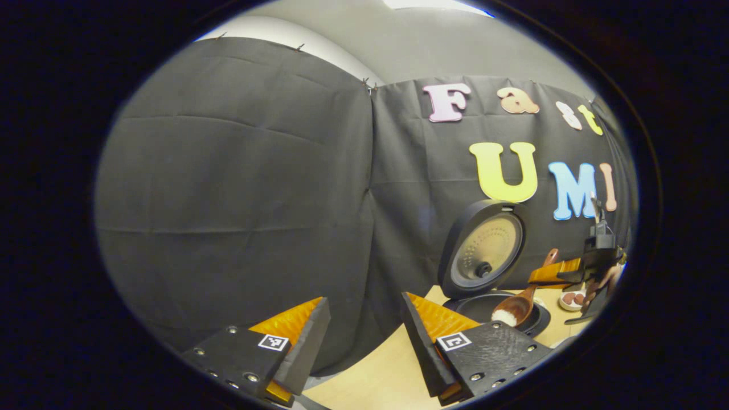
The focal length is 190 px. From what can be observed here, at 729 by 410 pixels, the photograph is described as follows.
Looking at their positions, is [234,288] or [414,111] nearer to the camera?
[234,288]

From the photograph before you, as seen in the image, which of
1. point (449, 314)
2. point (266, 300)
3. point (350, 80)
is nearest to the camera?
point (449, 314)

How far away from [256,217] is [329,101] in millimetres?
813

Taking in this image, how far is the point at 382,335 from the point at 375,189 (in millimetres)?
1206

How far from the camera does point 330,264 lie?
31.68 inches

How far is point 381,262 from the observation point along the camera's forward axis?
1.018 metres

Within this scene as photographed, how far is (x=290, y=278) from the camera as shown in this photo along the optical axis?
25.39 inches

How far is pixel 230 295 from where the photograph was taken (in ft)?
1.445

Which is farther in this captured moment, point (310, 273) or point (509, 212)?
point (310, 273)

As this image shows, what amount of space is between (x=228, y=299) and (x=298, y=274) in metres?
0.329

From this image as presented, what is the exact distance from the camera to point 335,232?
2.773 ft

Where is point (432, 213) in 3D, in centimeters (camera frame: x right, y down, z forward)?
(35.3, 3.8, 90.3)

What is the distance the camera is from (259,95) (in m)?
0.545

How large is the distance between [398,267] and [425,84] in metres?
1.436

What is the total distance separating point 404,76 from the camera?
9.133ft

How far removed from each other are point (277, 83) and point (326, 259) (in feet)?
3.255

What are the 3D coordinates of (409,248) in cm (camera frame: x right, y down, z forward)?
(24.5, 26.1, 95.9)

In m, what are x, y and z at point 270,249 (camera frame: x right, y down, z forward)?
(-0.352, 0.182, 0.600)

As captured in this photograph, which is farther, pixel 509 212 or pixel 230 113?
pixel 230 113

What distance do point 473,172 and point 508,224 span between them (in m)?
0.572

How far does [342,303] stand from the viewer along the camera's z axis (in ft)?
2.700

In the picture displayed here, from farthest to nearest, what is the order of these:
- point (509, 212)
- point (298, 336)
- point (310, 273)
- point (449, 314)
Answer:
point (310, 273) → point (509, 212) → point (449, 314) → point (298, 336)

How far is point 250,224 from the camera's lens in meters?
0.551
